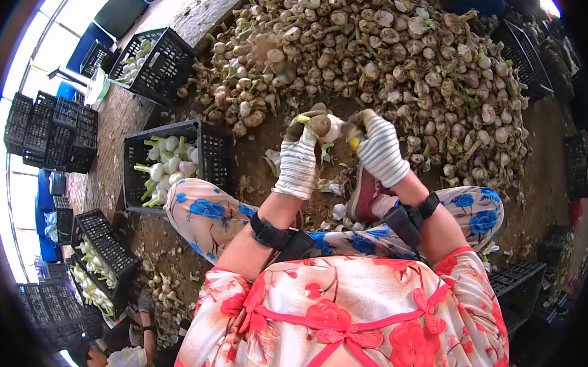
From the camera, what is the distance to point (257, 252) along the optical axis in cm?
29.4

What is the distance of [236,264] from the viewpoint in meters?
0.290

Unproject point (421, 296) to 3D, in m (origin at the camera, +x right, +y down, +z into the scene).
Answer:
(0.143, 0.131, 0.167)

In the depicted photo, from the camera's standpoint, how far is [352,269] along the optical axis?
22.6 centimetres

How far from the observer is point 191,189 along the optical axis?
1.161 ft

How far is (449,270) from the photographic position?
21.2cm

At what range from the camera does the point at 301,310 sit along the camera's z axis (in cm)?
17.4

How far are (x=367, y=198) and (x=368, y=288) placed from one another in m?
0.392

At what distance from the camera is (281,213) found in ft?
0.977

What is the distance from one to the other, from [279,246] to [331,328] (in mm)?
162

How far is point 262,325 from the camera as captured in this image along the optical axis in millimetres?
169

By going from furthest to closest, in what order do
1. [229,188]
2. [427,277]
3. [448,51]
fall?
[229,188], [448,51], [427,277]

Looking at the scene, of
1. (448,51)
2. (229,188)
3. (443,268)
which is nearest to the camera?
(443,268)

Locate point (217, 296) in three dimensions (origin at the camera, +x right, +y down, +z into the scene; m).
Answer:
(-0.105, 0.157, 0.229)

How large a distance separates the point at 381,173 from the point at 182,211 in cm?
35.3

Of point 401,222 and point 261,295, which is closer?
point 261,295

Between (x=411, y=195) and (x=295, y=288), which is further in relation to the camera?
(x=411, y=195)

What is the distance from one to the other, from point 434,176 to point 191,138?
0.907 metres

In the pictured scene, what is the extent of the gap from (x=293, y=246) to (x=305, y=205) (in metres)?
0.370

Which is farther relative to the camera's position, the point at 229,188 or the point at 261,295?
the point at 229,188

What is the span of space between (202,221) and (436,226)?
0.403 meters

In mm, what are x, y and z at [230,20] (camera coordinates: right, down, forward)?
(-319, -798, 707)

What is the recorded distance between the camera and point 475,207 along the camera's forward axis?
0.283 metres
